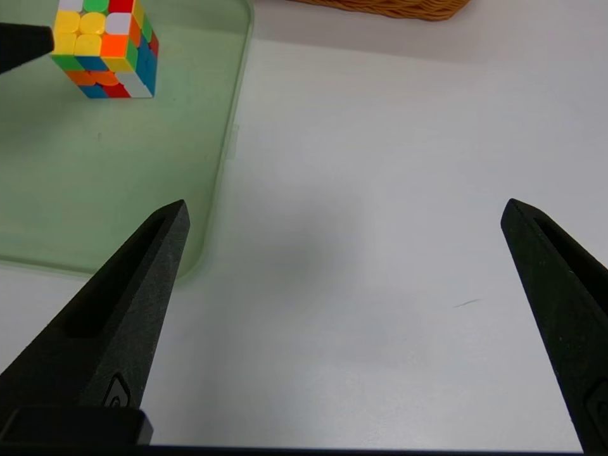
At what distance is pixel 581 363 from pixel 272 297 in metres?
0.243

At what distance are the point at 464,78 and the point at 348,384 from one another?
0.272 m

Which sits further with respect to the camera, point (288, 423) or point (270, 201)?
point (270, 201)

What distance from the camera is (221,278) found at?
1.015ft

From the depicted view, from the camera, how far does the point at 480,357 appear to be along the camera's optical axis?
29.5 cm

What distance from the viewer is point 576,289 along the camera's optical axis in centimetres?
7.9

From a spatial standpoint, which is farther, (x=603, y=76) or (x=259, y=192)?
(x=603, y=76)

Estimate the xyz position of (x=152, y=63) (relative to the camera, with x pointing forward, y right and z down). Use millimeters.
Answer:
(342, -125, -137)

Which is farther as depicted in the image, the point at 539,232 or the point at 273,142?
the point at 273,142

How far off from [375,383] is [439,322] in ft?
0.211

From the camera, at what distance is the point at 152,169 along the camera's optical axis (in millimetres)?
330

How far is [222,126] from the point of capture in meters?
0.340

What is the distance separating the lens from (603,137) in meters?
0.341

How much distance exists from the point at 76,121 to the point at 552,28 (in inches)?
16.78

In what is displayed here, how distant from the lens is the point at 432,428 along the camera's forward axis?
0.282m

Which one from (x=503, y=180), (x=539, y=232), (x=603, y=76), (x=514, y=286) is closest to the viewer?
(x=539, y=232)

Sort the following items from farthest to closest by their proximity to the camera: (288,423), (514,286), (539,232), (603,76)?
(603,76)
(514,286)
(288,423)
(539,232)

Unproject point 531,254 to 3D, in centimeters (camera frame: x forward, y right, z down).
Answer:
(9.7, 5.4, 0.6)

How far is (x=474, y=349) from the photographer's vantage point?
0.972 ft

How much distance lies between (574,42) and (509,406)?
12.62 inches

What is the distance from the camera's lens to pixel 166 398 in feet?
0.943

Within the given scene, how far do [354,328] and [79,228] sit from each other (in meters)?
0.224

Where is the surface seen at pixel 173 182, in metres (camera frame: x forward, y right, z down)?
(0.327, -0.104, -0.036)
